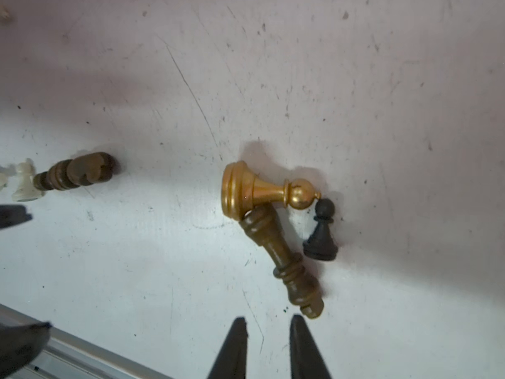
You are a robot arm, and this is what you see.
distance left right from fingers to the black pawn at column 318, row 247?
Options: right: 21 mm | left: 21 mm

right: 21 mm

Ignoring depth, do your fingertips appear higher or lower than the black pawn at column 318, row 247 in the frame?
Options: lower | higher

lower

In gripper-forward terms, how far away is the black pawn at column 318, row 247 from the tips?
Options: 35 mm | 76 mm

35 mm

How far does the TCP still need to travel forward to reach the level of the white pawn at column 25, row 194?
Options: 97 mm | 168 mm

97 mm

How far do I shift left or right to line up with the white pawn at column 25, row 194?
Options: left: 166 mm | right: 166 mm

left: 166 mm

